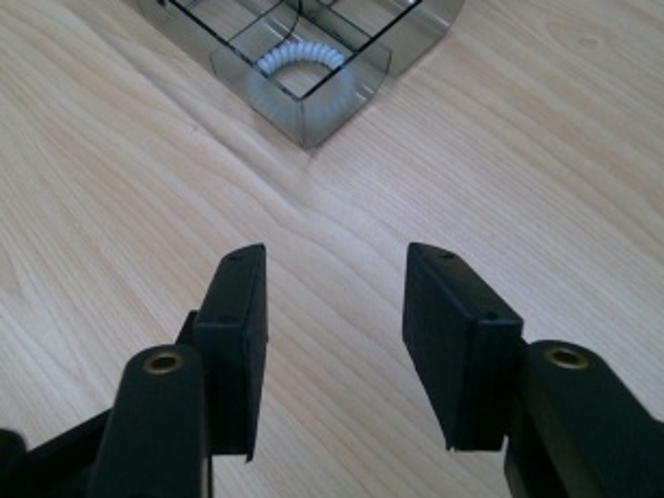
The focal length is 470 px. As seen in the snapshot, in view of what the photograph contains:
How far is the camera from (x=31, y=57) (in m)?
0.25

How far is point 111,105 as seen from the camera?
0.779 feet

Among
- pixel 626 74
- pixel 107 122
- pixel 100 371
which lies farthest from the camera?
pixel 626 74

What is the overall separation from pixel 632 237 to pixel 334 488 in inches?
6.76

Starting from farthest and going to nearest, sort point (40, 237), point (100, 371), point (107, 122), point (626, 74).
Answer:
point (626, 74), point (107, 122), point (40, 237), point (100, 371)

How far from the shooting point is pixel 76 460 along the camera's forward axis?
62mm

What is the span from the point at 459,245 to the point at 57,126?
0.21m

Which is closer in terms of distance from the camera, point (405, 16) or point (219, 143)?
point (405, 16)

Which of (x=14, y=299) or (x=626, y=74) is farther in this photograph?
(x=626, y=74)

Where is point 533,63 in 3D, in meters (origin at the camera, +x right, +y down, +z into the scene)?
(0.106, -0.098, 0.256)

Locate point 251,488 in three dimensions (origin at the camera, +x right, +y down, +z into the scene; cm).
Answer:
(-3.1, 9.1, 17.7)

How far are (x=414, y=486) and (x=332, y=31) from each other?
0.22 m

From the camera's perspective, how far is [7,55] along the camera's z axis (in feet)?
0.81

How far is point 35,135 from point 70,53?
0.180ft

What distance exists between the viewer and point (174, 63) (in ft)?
0.82

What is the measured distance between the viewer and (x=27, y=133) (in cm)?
22.9

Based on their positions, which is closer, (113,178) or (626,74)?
(113,178)

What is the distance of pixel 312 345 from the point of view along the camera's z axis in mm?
197

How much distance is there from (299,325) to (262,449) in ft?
0.17

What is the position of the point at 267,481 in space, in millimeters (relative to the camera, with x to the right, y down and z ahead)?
(-25, 89, 178)

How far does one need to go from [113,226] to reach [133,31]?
0.12 m

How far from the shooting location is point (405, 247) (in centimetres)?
21.5

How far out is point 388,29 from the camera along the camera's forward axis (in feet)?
0.66
